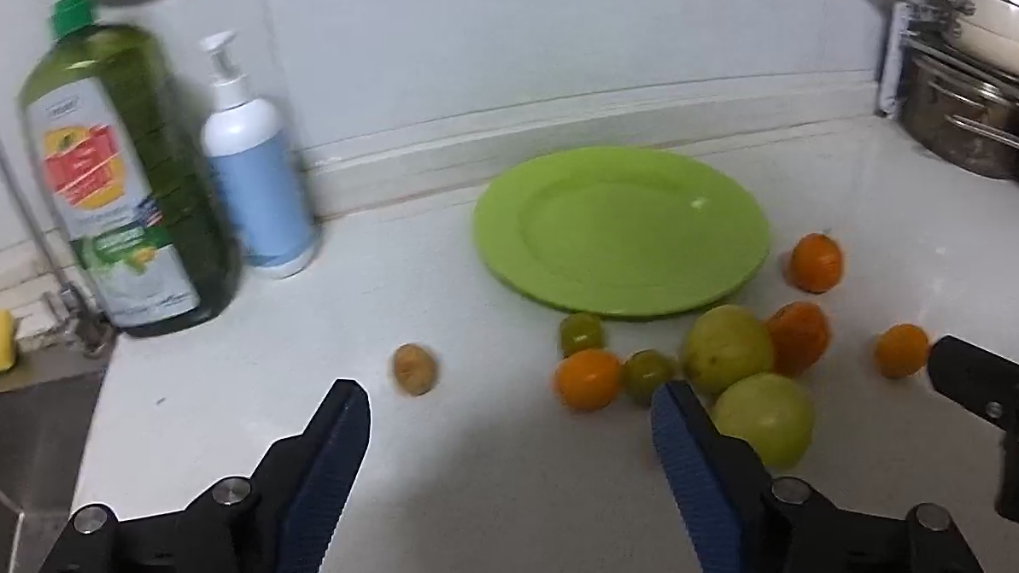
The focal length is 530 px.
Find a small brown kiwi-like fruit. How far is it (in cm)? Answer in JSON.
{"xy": [416, 369], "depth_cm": 27.4}
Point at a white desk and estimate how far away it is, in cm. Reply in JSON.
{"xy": [516, 570], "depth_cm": 19.9}
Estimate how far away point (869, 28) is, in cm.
52.9
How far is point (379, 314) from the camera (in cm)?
34.2
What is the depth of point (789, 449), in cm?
19.9
